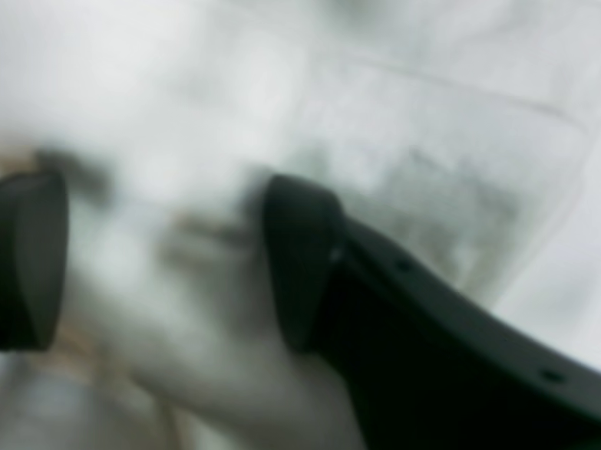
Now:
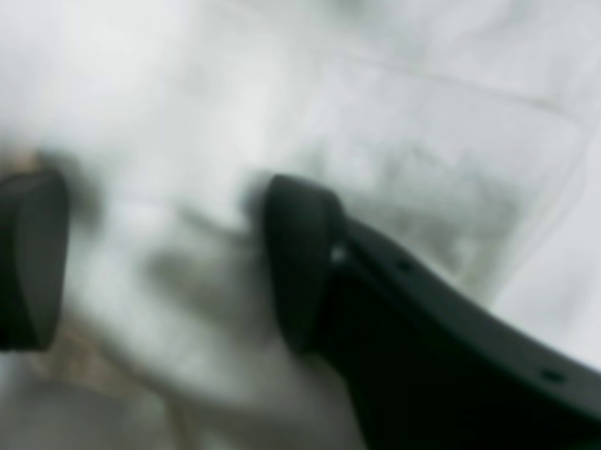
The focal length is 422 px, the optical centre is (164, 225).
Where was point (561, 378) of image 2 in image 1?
on the gripper
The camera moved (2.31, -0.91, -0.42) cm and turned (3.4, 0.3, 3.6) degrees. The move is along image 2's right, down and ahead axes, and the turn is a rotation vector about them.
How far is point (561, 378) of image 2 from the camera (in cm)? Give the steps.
Match in image 1: it moves with the camera, so can't triangulate
Depth ~ 5.2 cm
